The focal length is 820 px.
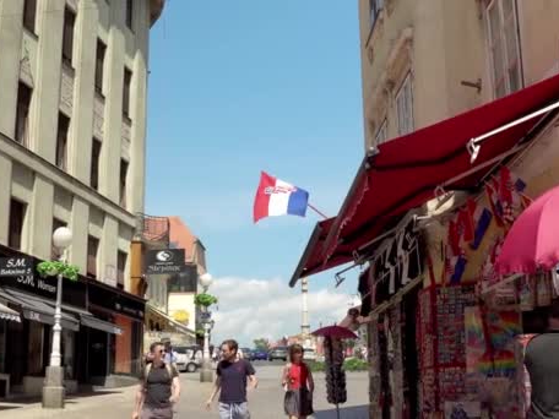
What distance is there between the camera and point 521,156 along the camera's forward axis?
288 inches

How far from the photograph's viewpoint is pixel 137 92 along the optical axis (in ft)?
106

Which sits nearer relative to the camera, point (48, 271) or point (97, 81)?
point (48, 271)

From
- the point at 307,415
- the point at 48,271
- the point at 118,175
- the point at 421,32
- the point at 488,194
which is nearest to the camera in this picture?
the point at 488,194

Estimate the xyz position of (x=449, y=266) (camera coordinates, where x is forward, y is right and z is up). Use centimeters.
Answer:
(939, 194, -65)

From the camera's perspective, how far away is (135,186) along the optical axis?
31882mm

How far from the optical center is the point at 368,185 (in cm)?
675

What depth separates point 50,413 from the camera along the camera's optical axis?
17.6 m

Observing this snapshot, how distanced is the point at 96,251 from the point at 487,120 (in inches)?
917

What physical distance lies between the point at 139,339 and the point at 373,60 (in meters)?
19.7

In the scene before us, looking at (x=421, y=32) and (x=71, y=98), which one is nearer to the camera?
(x=421, y=32)

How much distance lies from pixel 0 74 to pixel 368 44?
10277 mm

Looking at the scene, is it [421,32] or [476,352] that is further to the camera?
[421,32]

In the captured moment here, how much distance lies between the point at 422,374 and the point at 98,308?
59.7 ft

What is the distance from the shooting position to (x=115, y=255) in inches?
1160

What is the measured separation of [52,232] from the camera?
2430 cm

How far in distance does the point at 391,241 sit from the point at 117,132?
19479 millimetres

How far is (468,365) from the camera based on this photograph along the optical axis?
8.74m

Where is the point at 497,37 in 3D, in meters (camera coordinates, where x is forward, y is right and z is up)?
(8.96, 2.37, 1.87)

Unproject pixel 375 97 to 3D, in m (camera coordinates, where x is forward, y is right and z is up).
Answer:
(15.60, 1.83, 2.13)

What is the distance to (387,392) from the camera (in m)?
14.0

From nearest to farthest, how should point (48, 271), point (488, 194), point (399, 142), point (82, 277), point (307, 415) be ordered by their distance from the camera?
point (399, 142), point (488, 194), point (307, 415), point (48, 271), point (82, 277)

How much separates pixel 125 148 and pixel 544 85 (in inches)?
1037
